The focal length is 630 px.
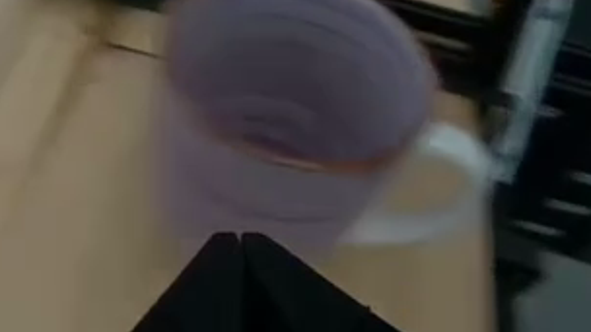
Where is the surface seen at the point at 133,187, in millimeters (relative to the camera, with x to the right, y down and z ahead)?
(-119, 16, 452)

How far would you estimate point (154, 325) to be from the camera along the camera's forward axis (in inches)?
2.68

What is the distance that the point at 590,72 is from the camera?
64.5cm

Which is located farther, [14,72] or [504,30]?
[504,30]

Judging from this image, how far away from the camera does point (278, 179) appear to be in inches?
8.57

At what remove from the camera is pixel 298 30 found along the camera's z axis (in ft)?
0.821

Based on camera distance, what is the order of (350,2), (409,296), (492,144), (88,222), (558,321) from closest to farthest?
(350,2), (88,222), (409,296), (492,144), (558,321)

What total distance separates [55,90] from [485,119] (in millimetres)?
368

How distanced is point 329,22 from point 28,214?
0.272 m

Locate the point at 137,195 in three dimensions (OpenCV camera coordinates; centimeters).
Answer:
(-11.6, 2.1, 44.9)

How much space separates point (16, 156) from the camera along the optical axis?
1.436ft

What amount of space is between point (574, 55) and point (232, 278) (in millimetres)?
624

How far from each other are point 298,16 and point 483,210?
33.1cm

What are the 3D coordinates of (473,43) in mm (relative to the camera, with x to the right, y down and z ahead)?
(156, -110, 599)

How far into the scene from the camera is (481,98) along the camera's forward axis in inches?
23.25

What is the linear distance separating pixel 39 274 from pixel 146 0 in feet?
0.951

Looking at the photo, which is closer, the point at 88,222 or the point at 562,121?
the point at 88,222

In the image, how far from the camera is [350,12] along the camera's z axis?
0.240 metres

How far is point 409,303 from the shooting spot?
0.456 metres

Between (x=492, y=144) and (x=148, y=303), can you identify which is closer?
(x=148, y=303)

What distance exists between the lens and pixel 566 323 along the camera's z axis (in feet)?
5.038

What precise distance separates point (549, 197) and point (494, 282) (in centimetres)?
24.7

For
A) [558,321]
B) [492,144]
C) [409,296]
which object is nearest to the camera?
[409,296]
